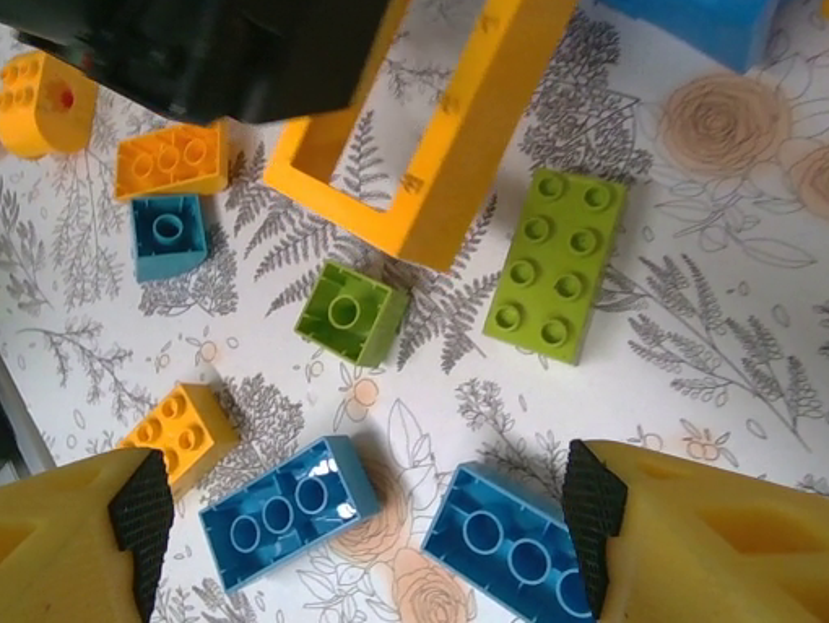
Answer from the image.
Quick one: fingertip distance to the blue brick seen at (x=319, y=492), in cm?
=> 15.6
Quick one: fingertip distance to the green brick seen at (x=566, y=231), in cm?
=> 14.8
Quick one: fingertip distance to the orange lego seen at (x=529, y=5), in cm?
=> 13.6
